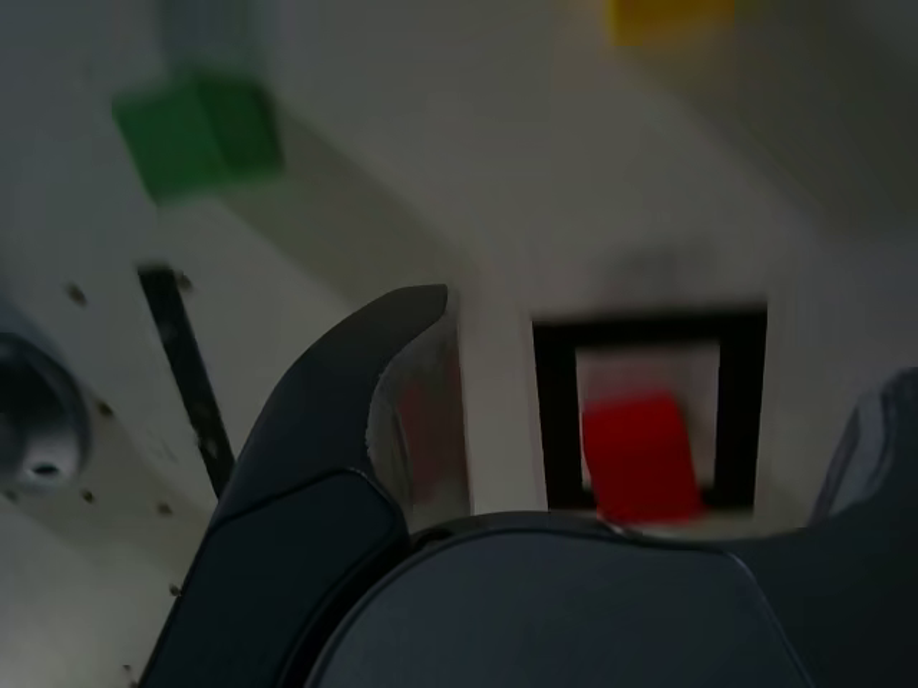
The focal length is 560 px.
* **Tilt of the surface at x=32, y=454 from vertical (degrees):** 58
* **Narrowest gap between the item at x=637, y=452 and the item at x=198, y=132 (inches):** 6.7
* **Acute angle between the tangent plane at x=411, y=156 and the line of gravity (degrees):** 90
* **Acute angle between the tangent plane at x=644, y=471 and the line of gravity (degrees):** 76
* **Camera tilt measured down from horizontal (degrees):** 66
